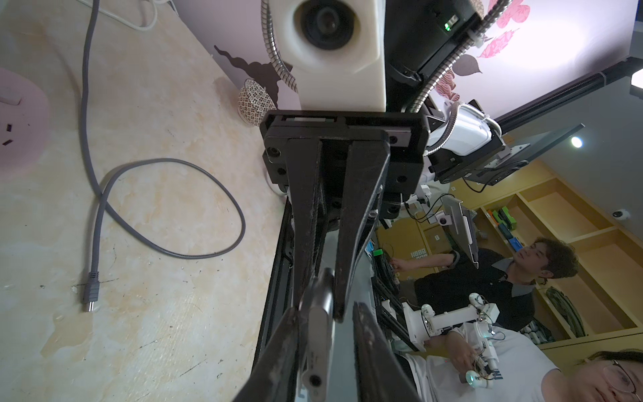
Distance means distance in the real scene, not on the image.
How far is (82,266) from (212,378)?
18.8 cm

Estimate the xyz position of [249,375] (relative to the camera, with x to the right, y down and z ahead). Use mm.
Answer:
(-107, 244, 321)

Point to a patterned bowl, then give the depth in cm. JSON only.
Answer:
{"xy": [254, 101], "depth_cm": 53.4}

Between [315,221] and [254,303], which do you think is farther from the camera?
[254,303]

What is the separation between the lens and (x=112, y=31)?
354 millimetres

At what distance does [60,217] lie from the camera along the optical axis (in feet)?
0.727

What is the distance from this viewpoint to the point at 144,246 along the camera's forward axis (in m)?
0.273

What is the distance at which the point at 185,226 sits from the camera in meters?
0.329

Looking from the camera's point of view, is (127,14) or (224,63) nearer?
(127,14)

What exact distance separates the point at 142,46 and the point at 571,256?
1.822 meters

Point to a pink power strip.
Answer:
(17,121)

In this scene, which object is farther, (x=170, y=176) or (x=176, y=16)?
(x=176, y=16)

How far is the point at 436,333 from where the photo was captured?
982 millimetres

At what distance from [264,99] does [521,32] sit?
69.4 cm

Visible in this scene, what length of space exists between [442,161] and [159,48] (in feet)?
1.874

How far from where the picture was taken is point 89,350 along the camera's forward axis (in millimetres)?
204

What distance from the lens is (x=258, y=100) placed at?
0.559 metres

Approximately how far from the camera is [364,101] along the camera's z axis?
0.423 ft

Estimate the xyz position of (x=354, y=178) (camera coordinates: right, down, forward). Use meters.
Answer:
(0.015, -0.007, 0.113)
